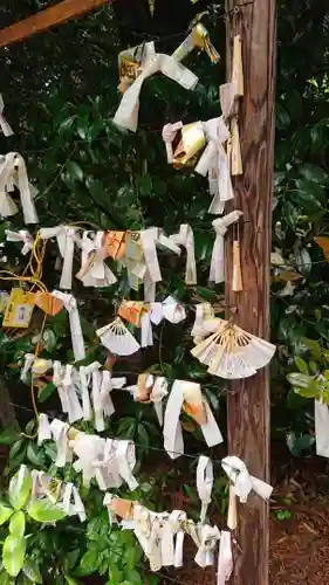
I'd like the distance from the camera to the folded paper fan located at column 232, row 351. Use metres. Roughly is fine. Answer in a sentence.
Answer:
That's 1.6 metres.
The white paper ribbon located at column 146, row 71 is it farther from camera than the spot at pixel column 87, row 420?
Answer:
No.
How far is the spot at pixel column 144, row 269 from me, looking through this camera (metres)? Roughly is fine. Tell me briefly.
Answer:
Looks like 1.7 metres.
What's the distance to the spot at pixel column 142, row 143 from the camera position (metres)? Roughly is fine. Answer in a sentence.
Answer:
Its depth is about 1.8 metres.
Measure how far the white paper ribbon located at column 146, row 71 and the folded paper fan located at column 232, row 351 are from each other. Use metres. Roughly is fine. Tell me briefly.
Answer:
roughly 0.5 metres
Work out how far the spot at pixel column 40, row 192 is from the camera's viewpoint. Use metres. Roughly is fine. Tell me briefly.
Answer:
Around 1.9 metres.
